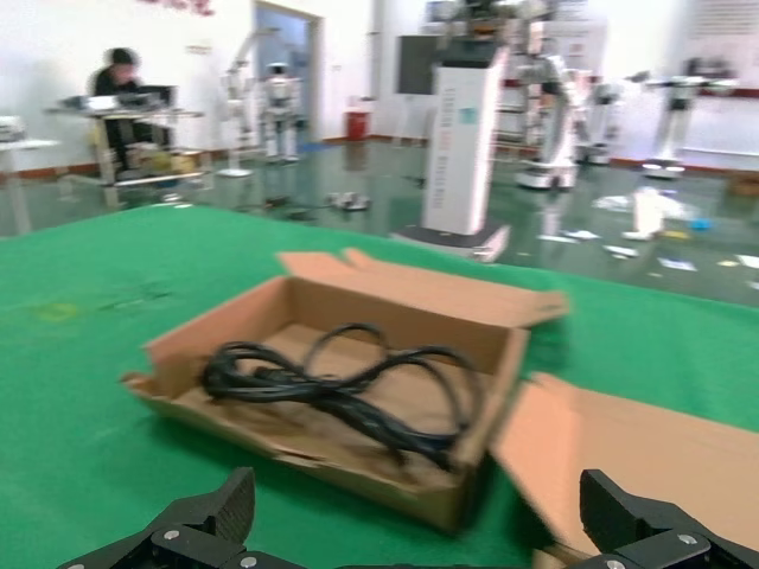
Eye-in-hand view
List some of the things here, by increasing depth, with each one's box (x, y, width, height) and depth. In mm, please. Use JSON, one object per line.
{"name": "cardboard box", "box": [492, 375, 267, 189], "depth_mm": 312}
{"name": "black cable", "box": [200, 324, 283, 148], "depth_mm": 370}
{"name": "cardboard box", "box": [125, 250, 442, 281], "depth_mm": 425}
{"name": "white robot", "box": [393, 0, 157, 262], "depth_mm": 2287}
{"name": "white desk", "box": [0, 139, 59, 96], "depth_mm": 3867}
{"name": "white robot", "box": [516, 55, 69, 136], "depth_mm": 5295}
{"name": "white robot", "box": [643, 75, 95, 105], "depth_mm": 5817}
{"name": "white robot", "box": [261, 63, 40, 99], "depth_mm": 5922}
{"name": "white robot", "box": [578, 71, 71, 95], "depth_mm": 6224}
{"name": "red bin", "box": [346, 110, 24, 31], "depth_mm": 7114}

